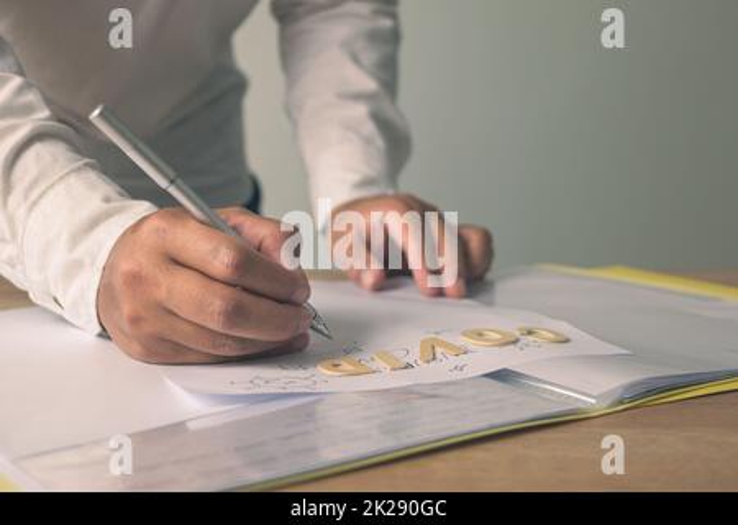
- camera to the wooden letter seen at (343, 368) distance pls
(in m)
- Depth: 0.641 m.
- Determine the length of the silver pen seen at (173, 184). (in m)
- It's about 0.141 m long.
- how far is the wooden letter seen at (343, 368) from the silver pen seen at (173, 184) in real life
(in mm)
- Estimated: 112 mm.
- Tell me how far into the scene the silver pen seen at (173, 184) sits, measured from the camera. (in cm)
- About 67.5 cm from the camera.
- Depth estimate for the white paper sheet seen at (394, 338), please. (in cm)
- It's roughly 69.4 cm from the lens.
